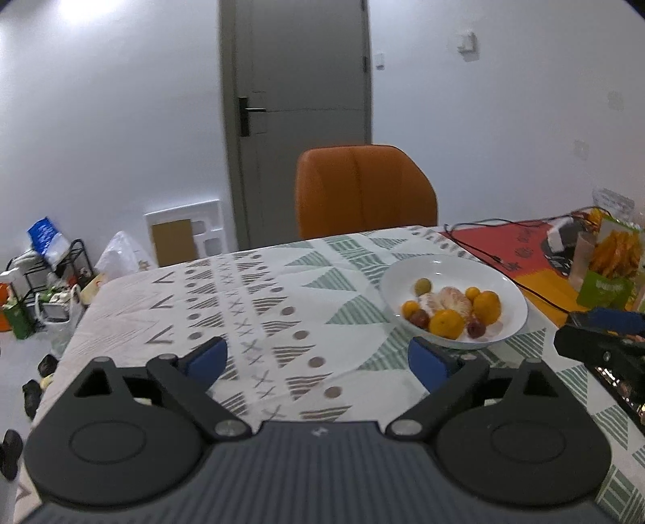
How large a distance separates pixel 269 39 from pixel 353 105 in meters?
0.66

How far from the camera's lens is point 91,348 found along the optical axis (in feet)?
1.04

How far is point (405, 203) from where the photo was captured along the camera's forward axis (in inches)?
36.02

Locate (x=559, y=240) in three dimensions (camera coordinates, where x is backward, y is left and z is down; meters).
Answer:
(-0.531, -0.557, -0.066)

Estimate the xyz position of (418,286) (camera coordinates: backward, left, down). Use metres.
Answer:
(-0.407, -0.139, 0.025)

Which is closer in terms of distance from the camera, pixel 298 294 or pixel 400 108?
pixel 298 294

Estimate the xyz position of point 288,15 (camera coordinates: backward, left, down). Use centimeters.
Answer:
(-125.1, 17.9, -145.6)

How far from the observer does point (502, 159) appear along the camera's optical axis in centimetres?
88.7

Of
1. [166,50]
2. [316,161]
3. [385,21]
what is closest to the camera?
[316,161]

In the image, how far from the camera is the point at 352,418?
9.90 inches

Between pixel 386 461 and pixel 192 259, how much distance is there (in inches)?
71.00

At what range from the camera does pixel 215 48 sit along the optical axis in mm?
1235

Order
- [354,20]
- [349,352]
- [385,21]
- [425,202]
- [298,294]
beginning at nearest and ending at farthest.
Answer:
[349,352] < [298,294] < [425,202] < [385,21] < [354,20]

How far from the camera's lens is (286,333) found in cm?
35.9

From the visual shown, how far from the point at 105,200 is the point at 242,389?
1.70 m

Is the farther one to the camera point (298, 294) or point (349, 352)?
point (298, 294)

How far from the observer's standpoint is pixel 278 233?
1.85 meters

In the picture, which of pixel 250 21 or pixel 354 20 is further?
pixel 354 20

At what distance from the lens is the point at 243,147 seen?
1555 millimetres

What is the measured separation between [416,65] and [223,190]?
4.101 ft

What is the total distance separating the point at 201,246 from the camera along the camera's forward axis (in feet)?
5.55

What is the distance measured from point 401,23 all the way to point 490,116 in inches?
30.64

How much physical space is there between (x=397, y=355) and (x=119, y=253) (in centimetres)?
156.3
